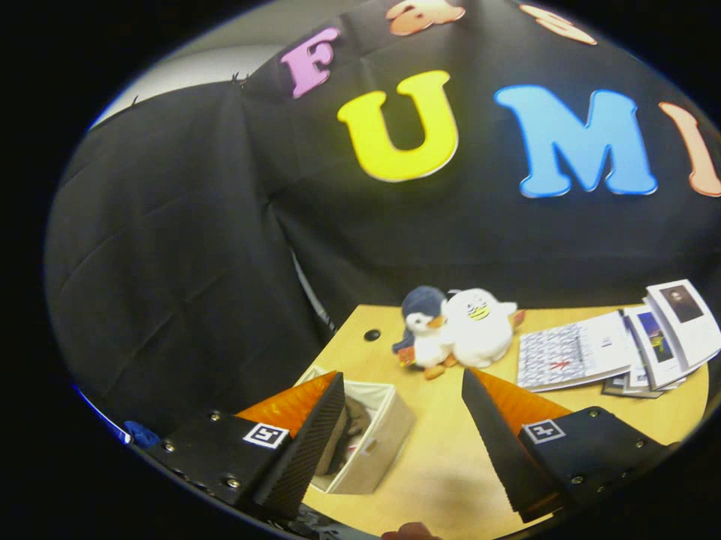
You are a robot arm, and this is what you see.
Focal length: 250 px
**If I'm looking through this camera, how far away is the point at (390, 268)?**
Approximately 78.9 cm.

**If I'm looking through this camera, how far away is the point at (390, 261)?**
Approximately 77.1 cm.

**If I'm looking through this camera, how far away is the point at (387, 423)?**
Approximately 31.3 cm.

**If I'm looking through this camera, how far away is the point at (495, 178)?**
Approximately 44.3 cm.

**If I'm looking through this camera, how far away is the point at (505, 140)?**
Approximately 37.9 cm.

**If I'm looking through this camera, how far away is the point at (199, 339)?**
Approximately 75.0 cm.

